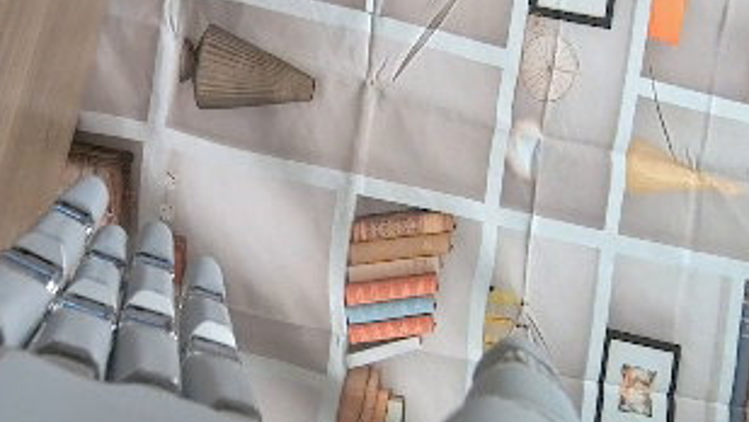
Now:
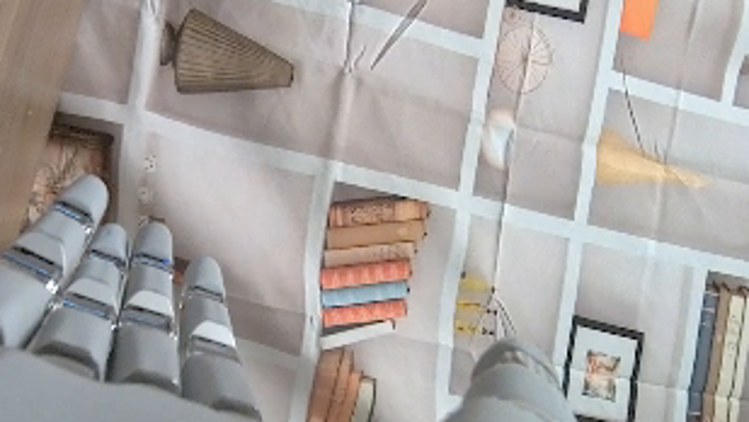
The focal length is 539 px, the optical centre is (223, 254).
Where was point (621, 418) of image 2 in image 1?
out of view
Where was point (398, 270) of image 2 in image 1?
[424, 284]
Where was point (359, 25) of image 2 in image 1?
[381, 37]
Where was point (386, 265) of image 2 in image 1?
[412, 280]
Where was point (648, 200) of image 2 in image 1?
[681, 208]
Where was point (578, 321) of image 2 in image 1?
[610, 334]
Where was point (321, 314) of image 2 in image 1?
[346, 331]
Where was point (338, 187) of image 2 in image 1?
[361, 201]
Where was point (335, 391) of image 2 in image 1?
[363, 411]
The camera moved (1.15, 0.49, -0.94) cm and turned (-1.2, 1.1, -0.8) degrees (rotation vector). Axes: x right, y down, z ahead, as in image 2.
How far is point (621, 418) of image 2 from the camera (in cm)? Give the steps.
Match in image 1: out of view, so can't triangulate
Estimated depth ~ 61.6 cm
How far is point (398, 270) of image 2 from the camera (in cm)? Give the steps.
Match in image 1: (424, 284)
Lens distortion: small
With the camera's turn undone = (424, 284) rotated by (1.2, -1.1, 0.8) degrees = (412, 275)
Shift in x = 412 - 398 = 14 px
Pixels from centre = 412 - 223 = 189 px
Depth = (focal length * move right - pixels from centre * move ahead) / shift = (539 * 1.15 - 189 * (-0.94)) / 14 = (619.85 - (-177.66)) / 14 = 797.51 / 14 = 57.0 cm
